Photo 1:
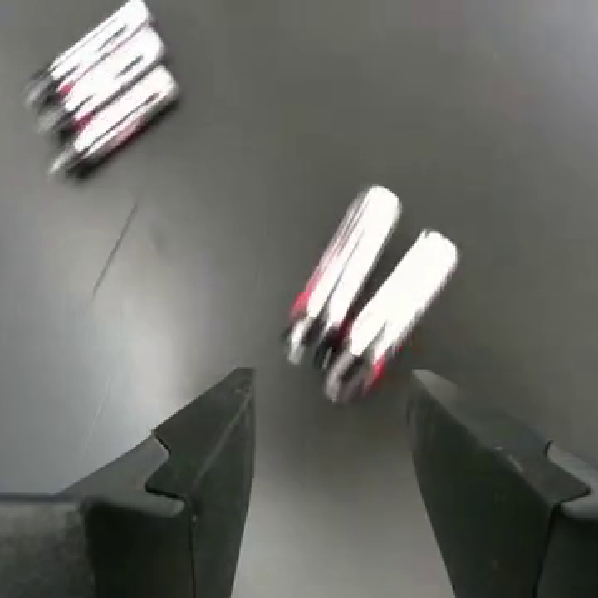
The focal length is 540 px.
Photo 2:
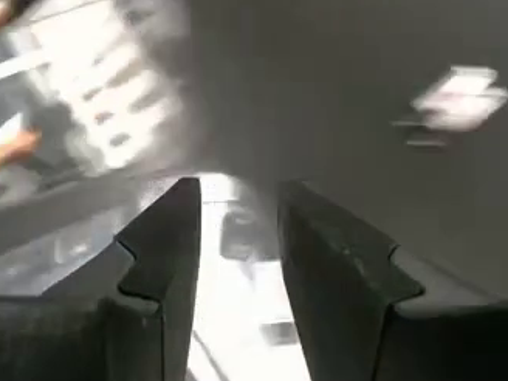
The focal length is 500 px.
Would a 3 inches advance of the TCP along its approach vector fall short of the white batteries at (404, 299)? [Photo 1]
no
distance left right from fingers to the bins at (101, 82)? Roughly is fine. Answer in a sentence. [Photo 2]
Centering the tool tip on the bins at (101, 82) calls for a sideways translation of 3 inches to the left.
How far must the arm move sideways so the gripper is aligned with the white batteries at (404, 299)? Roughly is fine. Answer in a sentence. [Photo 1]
The horizontal offset in the image from the tool tip to the white batteries at (404, 299) is 1 inch to the right.
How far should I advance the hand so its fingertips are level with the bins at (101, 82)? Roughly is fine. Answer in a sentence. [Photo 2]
Measured along the approach axis, the fingertips are short of the bins at (101, 82) by 8 inches.
